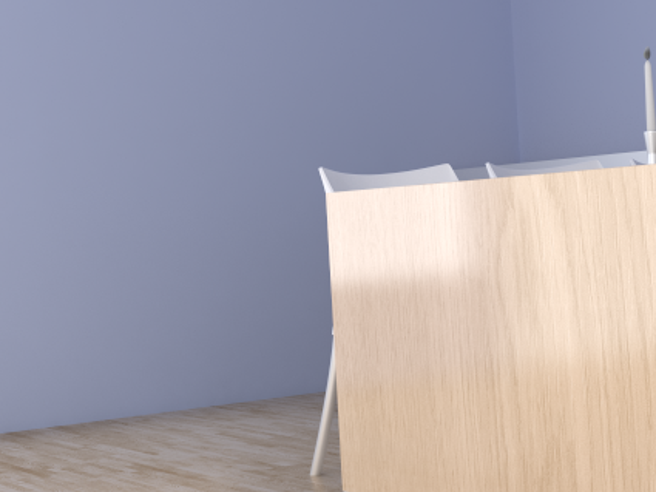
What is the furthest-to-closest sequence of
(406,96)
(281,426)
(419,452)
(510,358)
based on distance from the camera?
(406,96), (281,426), (419,452), (510,358)

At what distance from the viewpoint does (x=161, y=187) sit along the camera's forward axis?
4932 mm

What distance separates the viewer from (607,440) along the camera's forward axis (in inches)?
103

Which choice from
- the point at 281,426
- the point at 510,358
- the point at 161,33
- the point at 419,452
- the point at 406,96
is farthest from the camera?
the point at 406,96

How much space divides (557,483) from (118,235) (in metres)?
2.47

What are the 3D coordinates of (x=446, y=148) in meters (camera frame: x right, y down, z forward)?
(0.48, -0.40, 5.76)

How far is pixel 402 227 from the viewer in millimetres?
3031

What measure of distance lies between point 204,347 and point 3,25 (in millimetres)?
1381

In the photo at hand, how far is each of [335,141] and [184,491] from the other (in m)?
2.29

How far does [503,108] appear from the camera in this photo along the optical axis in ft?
19.6

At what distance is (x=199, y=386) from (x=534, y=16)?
2.18 meters

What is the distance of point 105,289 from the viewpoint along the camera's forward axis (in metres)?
4.79

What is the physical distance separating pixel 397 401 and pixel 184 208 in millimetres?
2086

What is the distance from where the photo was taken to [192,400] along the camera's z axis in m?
4.99

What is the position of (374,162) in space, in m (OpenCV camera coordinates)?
(0.18, -0.33, 5.53)

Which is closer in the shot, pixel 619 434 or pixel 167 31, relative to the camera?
pixel 619 434

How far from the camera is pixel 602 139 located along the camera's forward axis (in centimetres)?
565

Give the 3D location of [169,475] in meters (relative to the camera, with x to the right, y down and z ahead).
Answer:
(-0.42, 0.61, 3.63)

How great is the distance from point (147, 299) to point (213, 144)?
64 centimetres

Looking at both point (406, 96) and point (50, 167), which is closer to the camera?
point (50, 167)

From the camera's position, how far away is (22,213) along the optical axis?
4597 mm

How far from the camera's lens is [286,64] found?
5.28m

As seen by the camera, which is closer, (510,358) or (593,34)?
(510,358)
